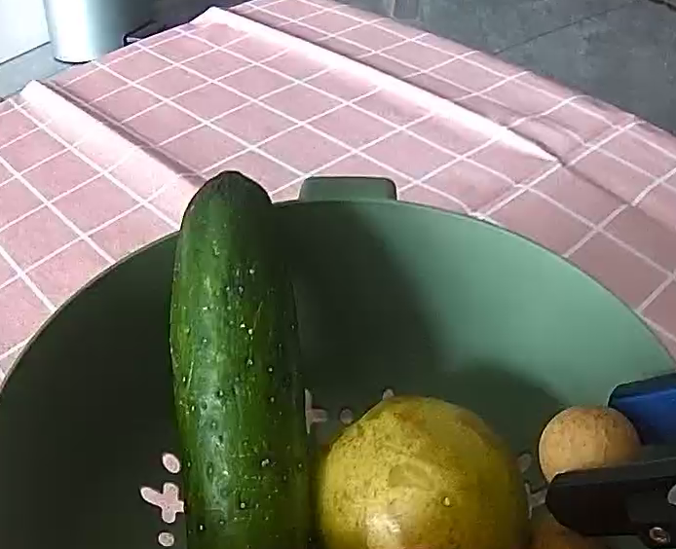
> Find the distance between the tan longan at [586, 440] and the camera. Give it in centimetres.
16.6
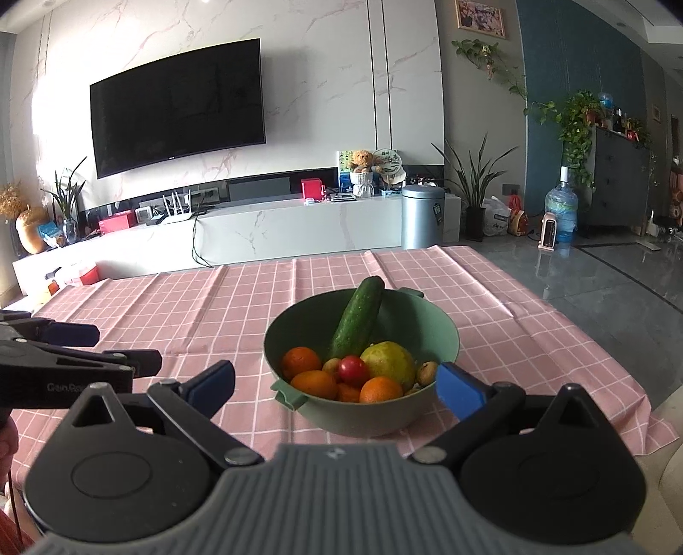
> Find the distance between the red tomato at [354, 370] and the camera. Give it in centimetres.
29.2
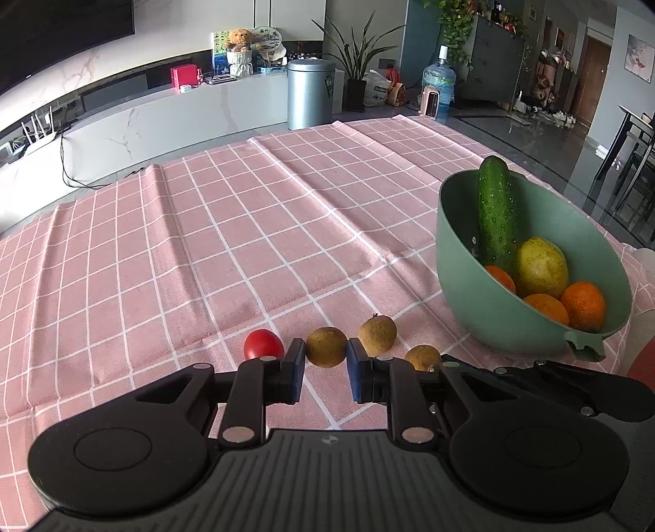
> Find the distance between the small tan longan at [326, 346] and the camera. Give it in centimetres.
14.4
